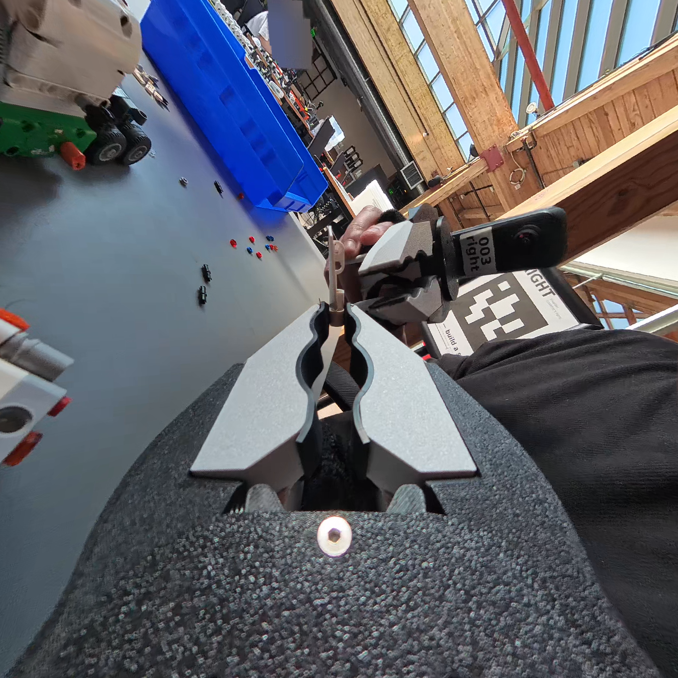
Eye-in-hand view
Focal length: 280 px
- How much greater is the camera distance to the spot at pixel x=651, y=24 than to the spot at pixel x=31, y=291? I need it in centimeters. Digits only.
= 289.7
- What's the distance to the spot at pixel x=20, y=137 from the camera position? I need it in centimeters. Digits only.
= 13.9
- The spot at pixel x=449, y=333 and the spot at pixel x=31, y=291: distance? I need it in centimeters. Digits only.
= 68.3
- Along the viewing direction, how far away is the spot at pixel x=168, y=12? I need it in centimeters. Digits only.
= 37.0
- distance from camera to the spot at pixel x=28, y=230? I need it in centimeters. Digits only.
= 14.5
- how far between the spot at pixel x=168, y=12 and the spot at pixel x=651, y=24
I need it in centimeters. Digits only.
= 531.6
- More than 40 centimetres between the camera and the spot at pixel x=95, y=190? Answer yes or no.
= No.
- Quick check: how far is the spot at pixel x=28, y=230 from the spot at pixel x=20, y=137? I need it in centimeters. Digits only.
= 4.4
